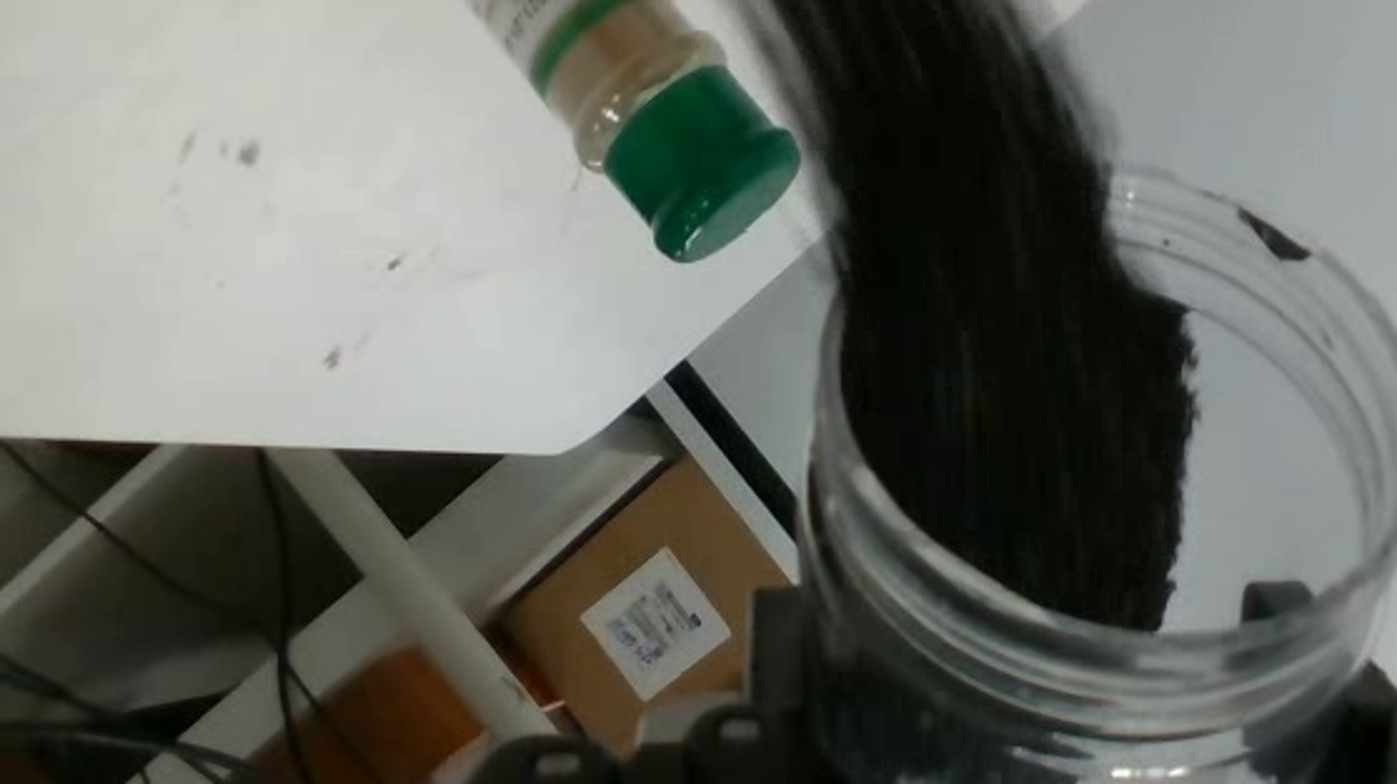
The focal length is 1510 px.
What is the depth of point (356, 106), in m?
0.383
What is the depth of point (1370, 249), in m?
0.773
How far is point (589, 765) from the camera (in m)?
0.137
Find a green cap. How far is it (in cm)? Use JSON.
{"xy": [697, 159], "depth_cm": 29.8}
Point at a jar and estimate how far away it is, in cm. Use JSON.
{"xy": [659, 118], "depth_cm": 30.0}
